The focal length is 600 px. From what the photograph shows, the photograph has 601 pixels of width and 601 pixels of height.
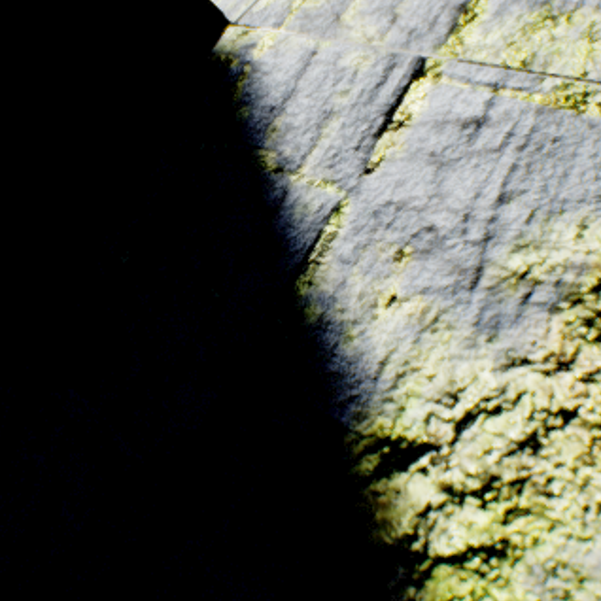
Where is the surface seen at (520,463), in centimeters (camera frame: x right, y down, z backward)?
(25, 18, -77)

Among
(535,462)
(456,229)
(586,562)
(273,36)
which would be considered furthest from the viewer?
(273,36)

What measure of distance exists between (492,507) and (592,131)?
1.70 ft

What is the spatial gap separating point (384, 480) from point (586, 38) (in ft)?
2.36

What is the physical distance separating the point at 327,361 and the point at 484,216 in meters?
0.31

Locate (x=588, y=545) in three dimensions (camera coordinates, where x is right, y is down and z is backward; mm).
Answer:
(302, 248, -724)

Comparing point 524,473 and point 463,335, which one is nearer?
point 524,473

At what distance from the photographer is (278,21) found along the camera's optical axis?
1.23 meters

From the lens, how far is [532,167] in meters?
0.88

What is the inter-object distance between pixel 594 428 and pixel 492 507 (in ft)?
0.48

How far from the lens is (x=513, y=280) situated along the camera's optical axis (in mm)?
842

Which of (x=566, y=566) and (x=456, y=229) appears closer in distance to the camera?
(x=566, y=566)

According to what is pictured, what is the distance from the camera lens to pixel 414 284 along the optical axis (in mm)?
899

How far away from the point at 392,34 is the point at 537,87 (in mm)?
304

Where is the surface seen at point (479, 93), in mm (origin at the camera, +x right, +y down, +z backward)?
(288, -338, -956)

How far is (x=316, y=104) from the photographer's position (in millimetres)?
1093

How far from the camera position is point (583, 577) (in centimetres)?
72

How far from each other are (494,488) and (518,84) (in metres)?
0.59

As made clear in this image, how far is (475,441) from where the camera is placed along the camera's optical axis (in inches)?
31.6

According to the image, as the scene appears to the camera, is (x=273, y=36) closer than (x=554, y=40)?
No

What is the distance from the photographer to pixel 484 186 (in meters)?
0.90

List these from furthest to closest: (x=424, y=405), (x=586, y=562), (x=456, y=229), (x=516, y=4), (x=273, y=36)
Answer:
(x=273, y=36) → (x=516, y=4) → (x=456, y=229) → (x=424, y=405) → (x=586, y=562)

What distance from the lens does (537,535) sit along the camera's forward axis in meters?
0.75
